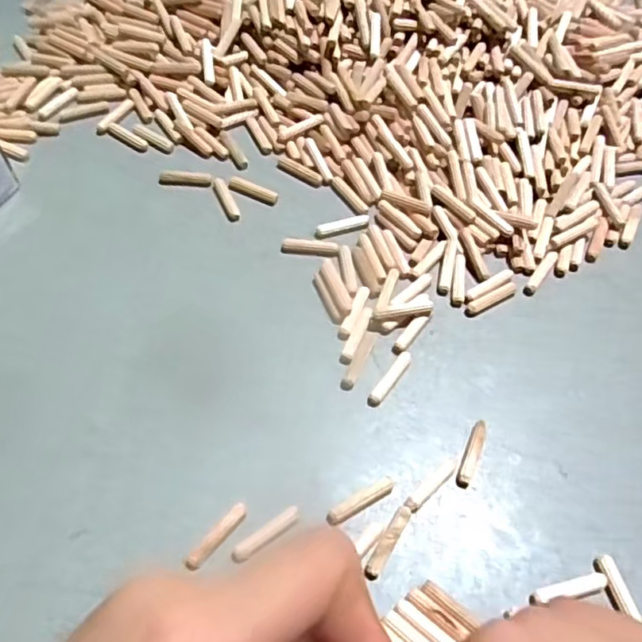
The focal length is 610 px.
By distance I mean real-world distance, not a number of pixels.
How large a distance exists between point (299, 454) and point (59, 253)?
0.550 feet

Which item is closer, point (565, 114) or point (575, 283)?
point (575, 283)

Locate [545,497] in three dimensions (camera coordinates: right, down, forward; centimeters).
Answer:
(9.4, 7.4, 25.5)

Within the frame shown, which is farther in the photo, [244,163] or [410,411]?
[244,163]

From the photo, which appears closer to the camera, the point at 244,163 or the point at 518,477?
the point at 518,477

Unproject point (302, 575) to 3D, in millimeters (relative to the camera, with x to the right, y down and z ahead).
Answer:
(-5, 66, 157)

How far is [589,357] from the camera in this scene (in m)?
0.291

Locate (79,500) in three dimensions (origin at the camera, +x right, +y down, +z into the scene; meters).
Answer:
(-0.100, 0.074, 0.250)

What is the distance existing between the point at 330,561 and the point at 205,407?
0.128 metres

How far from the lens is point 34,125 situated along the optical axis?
356 mm

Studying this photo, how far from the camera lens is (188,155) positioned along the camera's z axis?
1.168 ft

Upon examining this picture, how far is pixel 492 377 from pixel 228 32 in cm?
26.3

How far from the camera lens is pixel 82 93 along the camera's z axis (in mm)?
375

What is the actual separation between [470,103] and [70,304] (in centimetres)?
24.9

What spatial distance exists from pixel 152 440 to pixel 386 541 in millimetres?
109

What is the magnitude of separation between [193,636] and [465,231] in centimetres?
23.7

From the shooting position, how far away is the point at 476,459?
0.260m

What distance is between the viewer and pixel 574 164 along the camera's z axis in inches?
13.50

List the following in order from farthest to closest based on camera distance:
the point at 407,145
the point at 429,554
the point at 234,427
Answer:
the point at 407,145, the point at 234,427, the point at 429,554

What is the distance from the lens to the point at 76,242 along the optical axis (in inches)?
12.75

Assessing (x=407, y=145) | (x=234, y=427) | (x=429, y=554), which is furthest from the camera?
(x=407, y=145)

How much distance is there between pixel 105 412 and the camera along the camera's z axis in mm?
272

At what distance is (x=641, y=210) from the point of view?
1.093 feet
